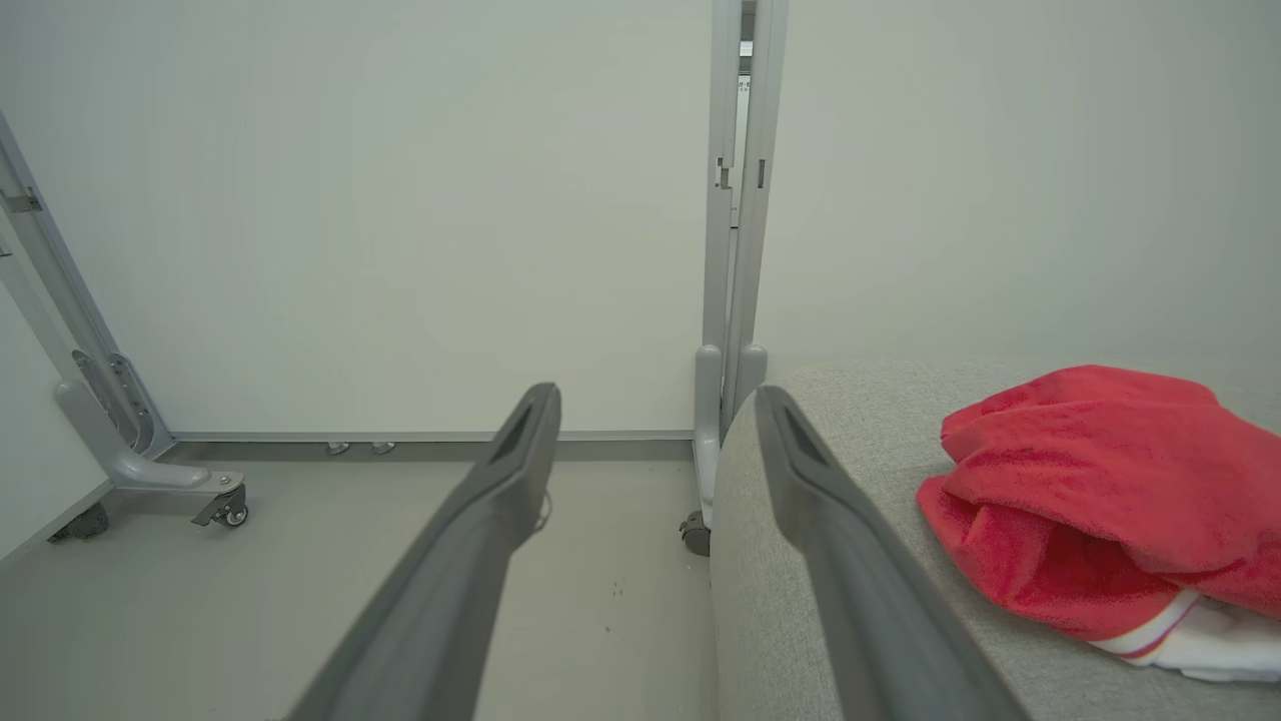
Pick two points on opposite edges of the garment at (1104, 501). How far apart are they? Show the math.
Real size ≈ 12.2 cm
Edge pixels: (1094, 642), (1114, 369)
Size in the image = √((1114 - 1094)² + (642 - 369)²) = 274 px
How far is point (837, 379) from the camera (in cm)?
43.7
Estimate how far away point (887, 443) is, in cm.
34.5
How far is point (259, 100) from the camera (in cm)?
60.3
